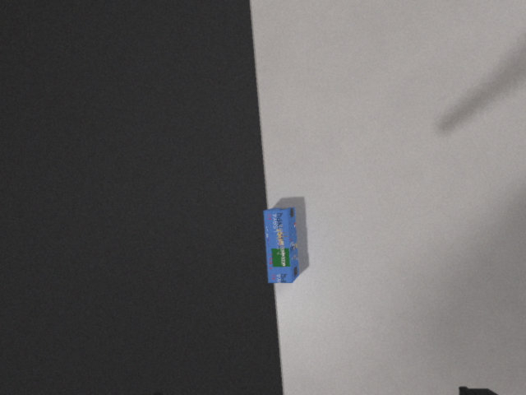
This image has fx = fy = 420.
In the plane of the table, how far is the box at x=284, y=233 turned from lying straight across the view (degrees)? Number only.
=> 86
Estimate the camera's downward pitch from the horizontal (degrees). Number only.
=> 73
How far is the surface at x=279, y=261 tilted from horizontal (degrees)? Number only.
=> 0
